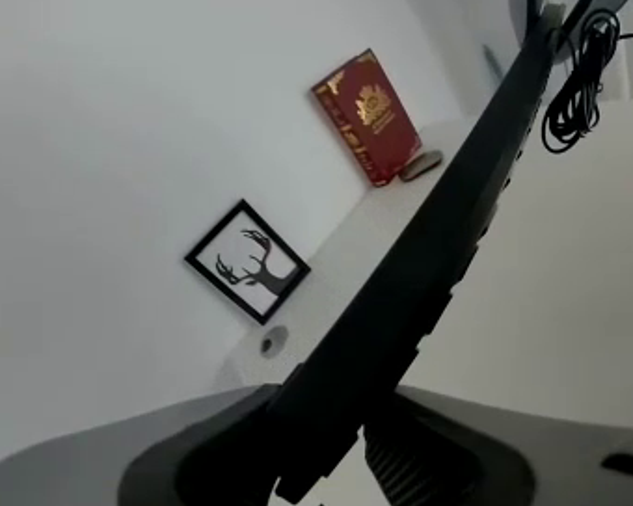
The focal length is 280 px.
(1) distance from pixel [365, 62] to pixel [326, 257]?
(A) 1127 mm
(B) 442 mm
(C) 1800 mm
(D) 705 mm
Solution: (B)
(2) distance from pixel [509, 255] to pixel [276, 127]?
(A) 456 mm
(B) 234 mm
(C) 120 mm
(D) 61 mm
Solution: (A)
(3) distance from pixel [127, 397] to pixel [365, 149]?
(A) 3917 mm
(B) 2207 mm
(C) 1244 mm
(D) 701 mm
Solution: (D)
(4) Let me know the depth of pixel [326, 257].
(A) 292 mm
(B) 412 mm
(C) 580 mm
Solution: (C)
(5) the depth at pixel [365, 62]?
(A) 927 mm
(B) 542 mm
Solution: (B)
